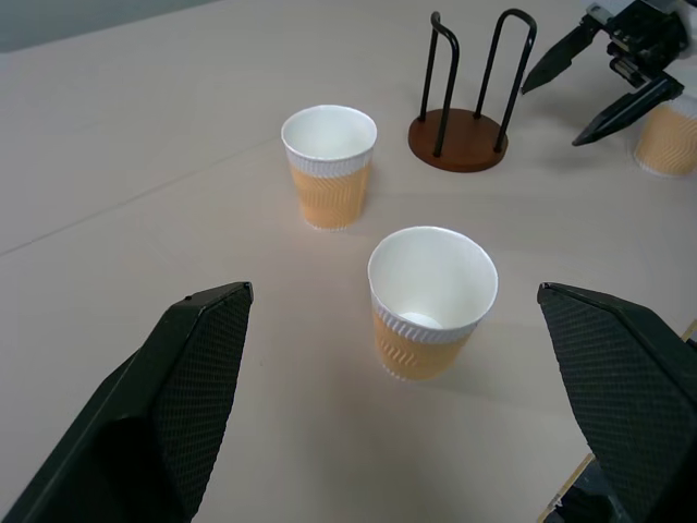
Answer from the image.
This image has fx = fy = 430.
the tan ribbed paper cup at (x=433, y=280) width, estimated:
6.6cm
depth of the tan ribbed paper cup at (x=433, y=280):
27.7cm
